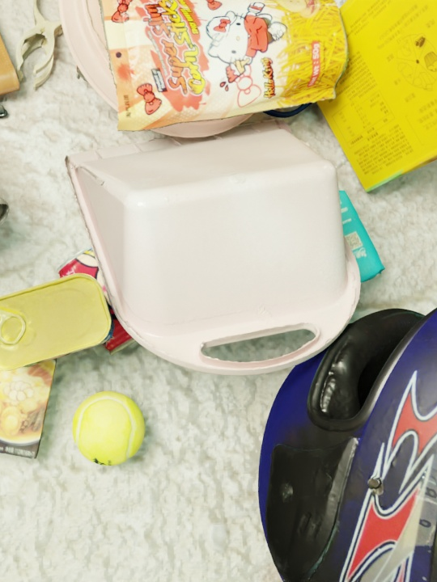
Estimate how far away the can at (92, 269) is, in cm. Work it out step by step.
Edges: (78, 253), (122, 350)
Actual span ≈ 9.7 cm
Span in pixels = √((122 − 78)² + (350 − 253)²) = 107 px
Focal length ≈ 740 px
Depth = focal length × actual span ÷ span in pixels = 740 × 9.7 ÷ 107 = 67.1 cm
